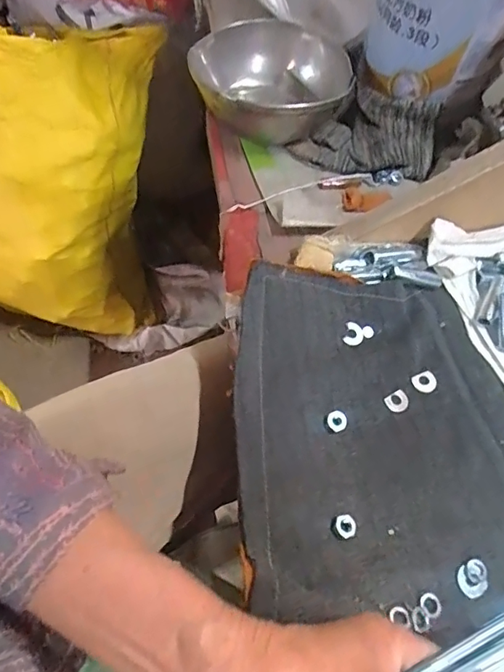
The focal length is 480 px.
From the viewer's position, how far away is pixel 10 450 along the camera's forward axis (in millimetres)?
256

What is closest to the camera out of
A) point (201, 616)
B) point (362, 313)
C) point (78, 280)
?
point (201, 616)

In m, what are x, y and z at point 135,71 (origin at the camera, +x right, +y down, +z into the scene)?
(-0.175, -0.395, 0.718)

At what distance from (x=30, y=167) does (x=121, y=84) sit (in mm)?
186

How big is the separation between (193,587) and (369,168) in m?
0.395

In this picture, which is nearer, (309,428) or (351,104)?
(309,428)

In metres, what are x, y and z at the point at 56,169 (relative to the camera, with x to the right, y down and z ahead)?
(-0.262, -0.224, 0.644)

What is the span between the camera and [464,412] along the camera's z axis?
35.6cm

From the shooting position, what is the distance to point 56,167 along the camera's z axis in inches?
25.27

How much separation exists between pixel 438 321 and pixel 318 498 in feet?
0.576

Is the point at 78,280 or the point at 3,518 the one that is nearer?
the point at 3,518

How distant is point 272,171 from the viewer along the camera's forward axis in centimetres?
46.7

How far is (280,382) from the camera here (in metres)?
0.346

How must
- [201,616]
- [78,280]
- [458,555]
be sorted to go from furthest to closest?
1. [78,280]
2. [458,555]
3. [201,616]

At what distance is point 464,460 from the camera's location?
1.109ft

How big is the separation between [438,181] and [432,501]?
23.5 centimetres

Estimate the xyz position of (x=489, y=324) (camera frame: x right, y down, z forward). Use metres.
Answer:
(0.190, -0.009, 0.383)

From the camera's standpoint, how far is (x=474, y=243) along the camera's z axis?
1.312ft

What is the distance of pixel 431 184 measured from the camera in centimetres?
37.0

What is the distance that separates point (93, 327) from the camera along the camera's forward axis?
2.819ft

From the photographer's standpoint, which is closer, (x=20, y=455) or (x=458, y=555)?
(x=20, y=455)

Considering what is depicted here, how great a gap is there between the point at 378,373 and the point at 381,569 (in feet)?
0.441

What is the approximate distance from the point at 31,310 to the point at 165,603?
26.56 inches
